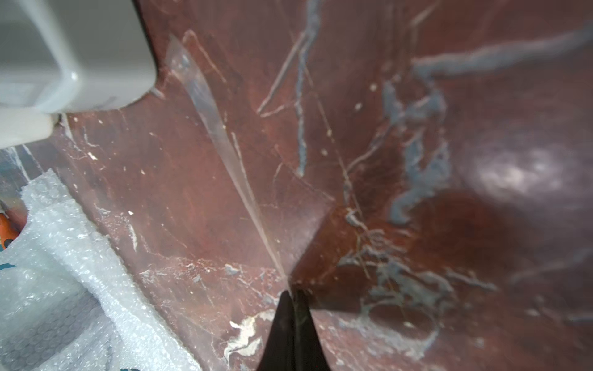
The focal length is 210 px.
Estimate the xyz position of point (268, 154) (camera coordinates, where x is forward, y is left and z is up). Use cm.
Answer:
(7.0, 0.8, 0.9)

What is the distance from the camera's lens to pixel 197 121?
0.260ft

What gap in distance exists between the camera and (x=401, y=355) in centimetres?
8.1

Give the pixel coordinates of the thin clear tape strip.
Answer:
(221, 141)

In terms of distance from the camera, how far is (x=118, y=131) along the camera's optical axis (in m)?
0.11

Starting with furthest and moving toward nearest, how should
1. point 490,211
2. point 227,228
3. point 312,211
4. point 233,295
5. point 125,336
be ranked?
point 125,336
point 233,295
point 227,228
point 312,211
point 490,211

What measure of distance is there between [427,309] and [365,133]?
0.06 metres

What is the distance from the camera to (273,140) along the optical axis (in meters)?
0.07

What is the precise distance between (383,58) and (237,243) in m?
0.09

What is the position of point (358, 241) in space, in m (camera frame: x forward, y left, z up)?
(0.069, -0.022, -0.018)

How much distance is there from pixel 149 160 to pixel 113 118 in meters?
0.03

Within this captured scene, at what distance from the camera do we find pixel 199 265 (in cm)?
12.8

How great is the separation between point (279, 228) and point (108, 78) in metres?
0.07

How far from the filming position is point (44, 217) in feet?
0.58

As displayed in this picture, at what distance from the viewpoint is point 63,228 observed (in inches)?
7.03

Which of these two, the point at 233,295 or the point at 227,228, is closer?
the point at 227,228

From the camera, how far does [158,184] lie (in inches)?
4.35
